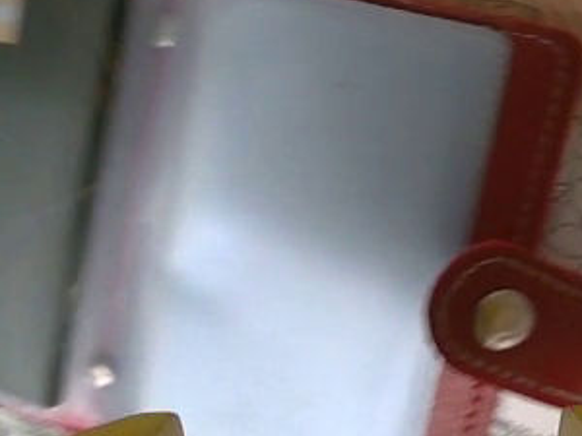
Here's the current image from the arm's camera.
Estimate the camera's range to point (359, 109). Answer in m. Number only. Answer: 0.142
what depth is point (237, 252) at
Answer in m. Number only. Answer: 0.154
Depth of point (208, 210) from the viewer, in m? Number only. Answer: 0.154
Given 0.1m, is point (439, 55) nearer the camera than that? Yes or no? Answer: no
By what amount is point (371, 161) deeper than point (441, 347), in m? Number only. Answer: 0.026
